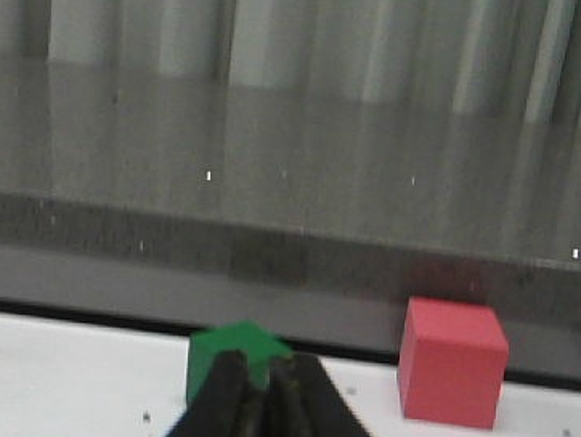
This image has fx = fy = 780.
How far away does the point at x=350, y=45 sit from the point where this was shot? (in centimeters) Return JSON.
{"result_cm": 118.9}
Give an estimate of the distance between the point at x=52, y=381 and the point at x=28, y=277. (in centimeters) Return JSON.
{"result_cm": 11.5}
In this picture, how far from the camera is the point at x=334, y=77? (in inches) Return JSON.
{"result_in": 47.7}
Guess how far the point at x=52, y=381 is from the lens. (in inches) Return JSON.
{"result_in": 20.5}
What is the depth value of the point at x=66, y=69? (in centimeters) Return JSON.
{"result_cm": 111.8}
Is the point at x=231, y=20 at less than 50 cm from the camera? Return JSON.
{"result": false}
